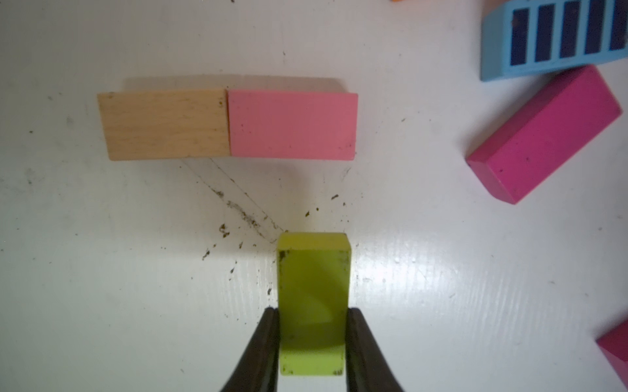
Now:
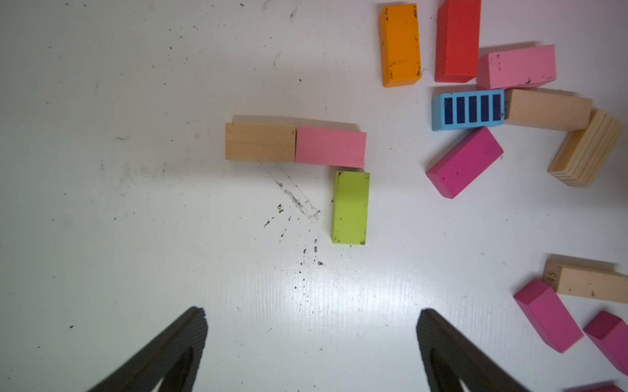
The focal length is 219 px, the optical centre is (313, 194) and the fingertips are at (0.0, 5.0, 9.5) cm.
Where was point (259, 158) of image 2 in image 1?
[168, 155]
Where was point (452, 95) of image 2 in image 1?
[529, 4]
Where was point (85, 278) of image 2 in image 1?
out of view
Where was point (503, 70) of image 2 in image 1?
out of view
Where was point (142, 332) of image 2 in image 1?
out of view
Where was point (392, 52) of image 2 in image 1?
out of view
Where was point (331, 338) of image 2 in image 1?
out of view
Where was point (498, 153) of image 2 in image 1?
[611, 115]
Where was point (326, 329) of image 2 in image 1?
out of view
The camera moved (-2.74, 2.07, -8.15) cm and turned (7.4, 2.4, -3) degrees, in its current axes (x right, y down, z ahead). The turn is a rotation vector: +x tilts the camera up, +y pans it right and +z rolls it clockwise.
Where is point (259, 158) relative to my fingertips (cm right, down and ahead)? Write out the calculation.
Match in image 1: (168, 155)
Lens distortion: small
Without the rotation = (168, 155) rotated by (-7.4, -2.4, 3) degrees = (159, 175)
Disparity in x = 159 − 259 = -100 px
Pixels from centre = 159 − 313 = -154 px
Depth = (focal length × move right − pixels from centre × move ahead) ÷ disparity = (219 × (-2.74) − (-154) × (-8.15)) ÷ (-100) = (-600.06 − 1255.1) ÷ (-100) = -1855.16 ÷ (-100) = 18.6 cm
Right of the camera ≈ -4.6 cm
Down from the camera ≈ -2.9 cm
Offset = (right, down, depth) − fingertips = (-4.6, -2.9, 18.6) − (0.0, 5.0, 9.5) = (-4.6, -7.9, 9.1) cm
Would closing now pinch that exact spot? no
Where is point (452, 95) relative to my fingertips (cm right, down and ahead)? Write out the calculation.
Match in image 1: (529, 4)
Lens distortion: small
Without the rotation = (529, 4) rotated by (-7.4, -2.4, 3) degrees = (501, 64)
Disparity in x = 501 − 452 = 49 px
Pixels from centre = 501 − 313 = 188 px
Depth = (focal length × move right − pixels from centre × move ahead) ÷ disparity = (219 × (-2.74) − 188 × (-8.15)) ÷ 49 = (-600.06 − (-1532.2)) ÷ 49 = 932.14 ÷ 49 = 19.0 cm
Right of the camera ≈ 12.1 cm
Down from the camera ≈ -8.1 cm
Offset = (right, down, depth) − fingertips = (12.1, -8.1, 19.0) − (0.0, 5.0, 9.5) = (12.1, -13.1, 9.5) cm
Would closing now pinch that exact spot? no
